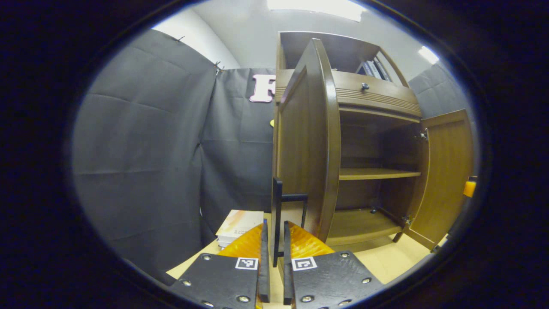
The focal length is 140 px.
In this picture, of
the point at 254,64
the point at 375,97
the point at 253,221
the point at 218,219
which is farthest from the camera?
the point at 254,64

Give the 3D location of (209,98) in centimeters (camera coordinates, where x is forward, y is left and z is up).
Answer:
(101.8, 56.6, 57.3)

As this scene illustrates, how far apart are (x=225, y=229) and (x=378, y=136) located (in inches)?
38.29

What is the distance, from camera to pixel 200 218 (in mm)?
830

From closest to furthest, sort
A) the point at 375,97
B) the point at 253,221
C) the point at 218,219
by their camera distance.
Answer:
the point at 375,97 → the point at 253,221 → the point at 218,219

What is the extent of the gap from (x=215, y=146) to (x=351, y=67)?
1228mm

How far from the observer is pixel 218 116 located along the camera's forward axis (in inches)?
39.91

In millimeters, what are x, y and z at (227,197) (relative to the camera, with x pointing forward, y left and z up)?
(997, 369, -374)

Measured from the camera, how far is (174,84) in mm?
657

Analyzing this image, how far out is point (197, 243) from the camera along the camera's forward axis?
0.673m

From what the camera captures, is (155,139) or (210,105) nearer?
(155,139)

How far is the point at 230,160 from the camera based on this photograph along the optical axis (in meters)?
1.001

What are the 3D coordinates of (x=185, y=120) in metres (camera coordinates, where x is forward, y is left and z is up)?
(0.791, 0.615, 0.279)

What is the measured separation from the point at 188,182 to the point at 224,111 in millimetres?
685

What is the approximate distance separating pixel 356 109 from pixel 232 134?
88.2 cm

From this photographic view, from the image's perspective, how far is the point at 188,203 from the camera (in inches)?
29.00

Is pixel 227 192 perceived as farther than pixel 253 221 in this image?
Yes

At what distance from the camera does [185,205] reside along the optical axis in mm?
703

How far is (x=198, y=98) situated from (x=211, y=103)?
0.137 m

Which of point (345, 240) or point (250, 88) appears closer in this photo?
point (345, 240)

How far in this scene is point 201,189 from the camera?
3.042 feet

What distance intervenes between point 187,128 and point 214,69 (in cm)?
86.0

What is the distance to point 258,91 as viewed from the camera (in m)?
1.092
